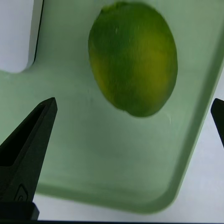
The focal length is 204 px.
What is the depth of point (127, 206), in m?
0.236
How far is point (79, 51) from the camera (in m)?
0.189
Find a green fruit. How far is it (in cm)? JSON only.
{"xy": [133, 58], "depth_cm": 13.0}
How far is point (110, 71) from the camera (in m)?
0.136
